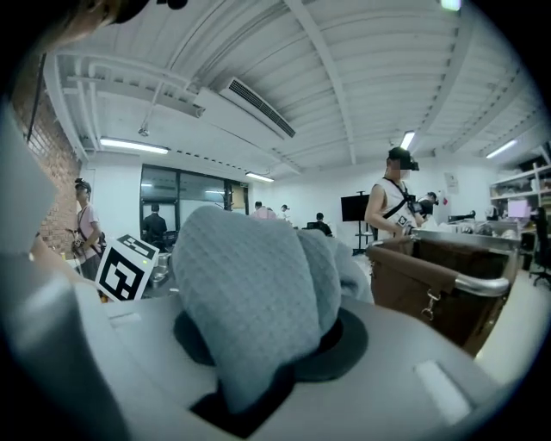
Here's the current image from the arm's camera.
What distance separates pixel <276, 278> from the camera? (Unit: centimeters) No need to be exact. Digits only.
6
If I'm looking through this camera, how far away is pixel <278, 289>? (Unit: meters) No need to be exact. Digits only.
0.06
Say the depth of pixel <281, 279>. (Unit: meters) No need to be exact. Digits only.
0.06
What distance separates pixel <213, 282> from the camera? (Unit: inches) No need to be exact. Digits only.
2
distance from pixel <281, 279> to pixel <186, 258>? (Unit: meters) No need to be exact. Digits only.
0.05
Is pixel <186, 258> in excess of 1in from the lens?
yes
